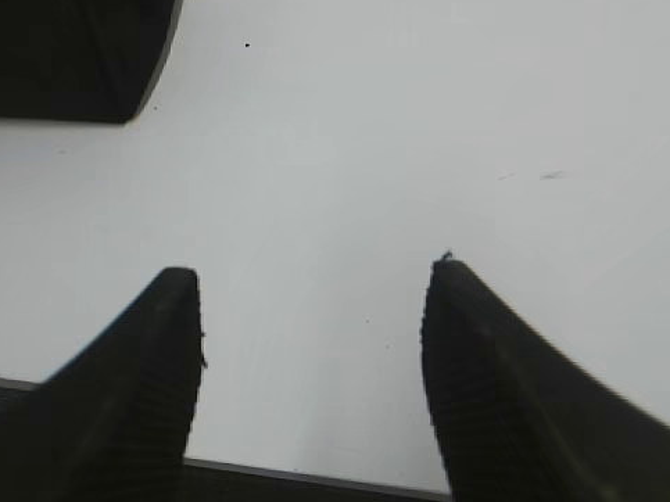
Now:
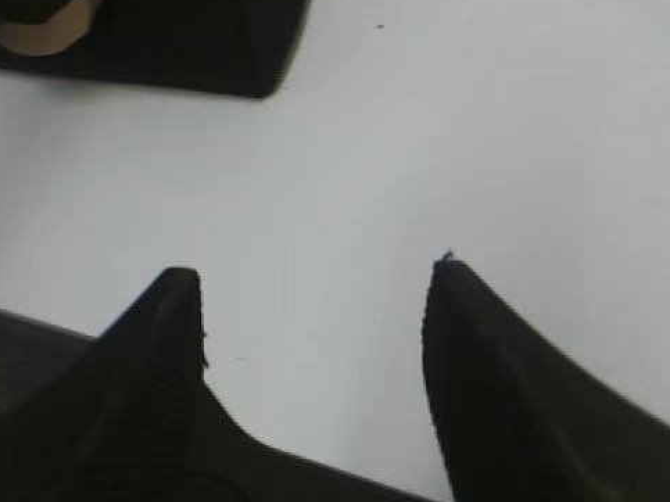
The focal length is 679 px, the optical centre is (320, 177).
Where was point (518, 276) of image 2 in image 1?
[386, 263]
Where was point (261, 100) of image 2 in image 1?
[126, 124]
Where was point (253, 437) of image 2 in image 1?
hidden
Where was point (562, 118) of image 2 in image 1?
[414, 118]
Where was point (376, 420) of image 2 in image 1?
[261, 418]
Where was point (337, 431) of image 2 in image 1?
[222, 435]
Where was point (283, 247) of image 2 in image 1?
[156, 262]
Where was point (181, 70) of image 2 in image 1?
[39, 98]
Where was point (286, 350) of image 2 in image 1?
hidden
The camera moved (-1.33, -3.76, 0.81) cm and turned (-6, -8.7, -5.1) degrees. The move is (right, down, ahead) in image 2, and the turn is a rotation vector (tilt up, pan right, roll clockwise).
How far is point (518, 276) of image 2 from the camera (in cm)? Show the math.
Same point in image 1: (386, 263)
Lens distortion: small
Without the rotation = (386, 263) rotated by (6, 8.7, 5.1) degrees = (486, 203)
Parallax in y = 203 - 276 = -73 px
Pixels from centre = 203 - 177 = 26 px
Depth = (focal length * move down - pixels from centre * move ahead) / parallax = (679 * (-3.76) - 26 * 0.81) / (-73) = (-2553.04 - 21.06) / (-73) = -2574.1 / (-73) = 35.3 cm
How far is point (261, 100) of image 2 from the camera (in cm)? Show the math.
Same point in image 1: (126, 124)
Lens distortion: small
Without the rotation = (126, 124) rotated by (6, 8.7, 5.1) degrees = (240, 42)
Parallax in y = 42 - 100 = -58 px
Pixels from centre = 42 - 177 = -135 px
Depth = (focal length * move down - pixels from centre * move ahead) / parallax = (679 * (-3.76) - (-135) * 0.81) / (-58) = (-2553.04 - (-109.35)) / (-58) = -2443.69 / (-58) = 42.1 cm
